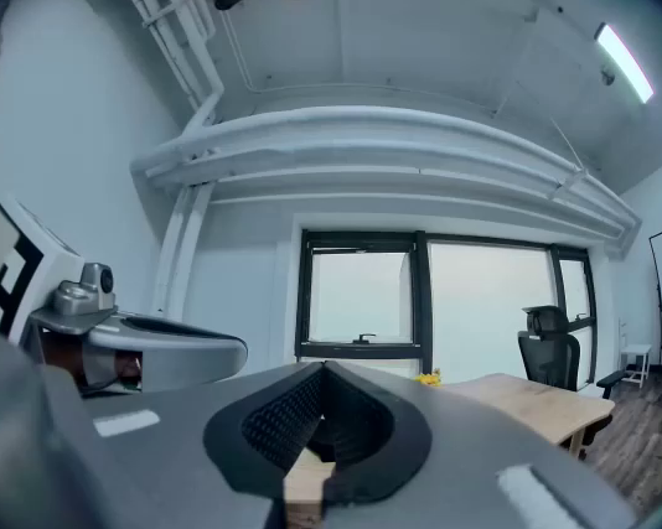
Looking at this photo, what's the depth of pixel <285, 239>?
approximately 117.1 cm

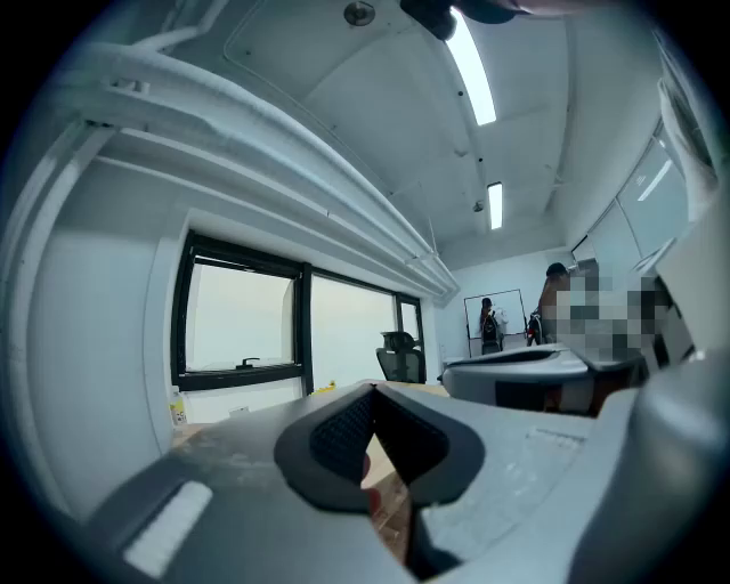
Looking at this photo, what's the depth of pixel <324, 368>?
approximately 148.6 cm

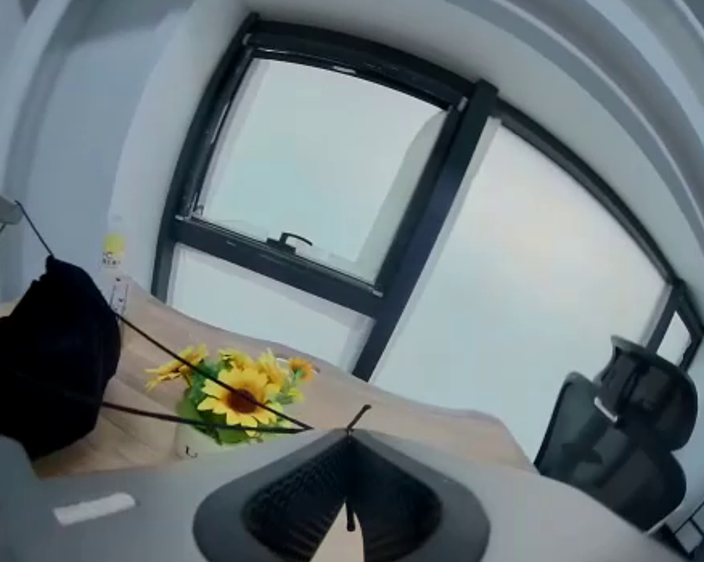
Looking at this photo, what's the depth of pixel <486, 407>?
approximately 98.7 cm

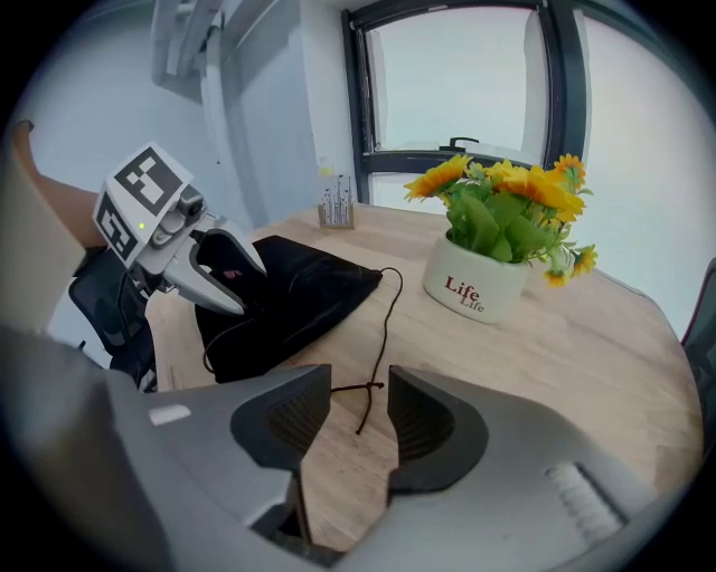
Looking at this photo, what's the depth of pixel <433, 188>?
approximately 15.6 cm

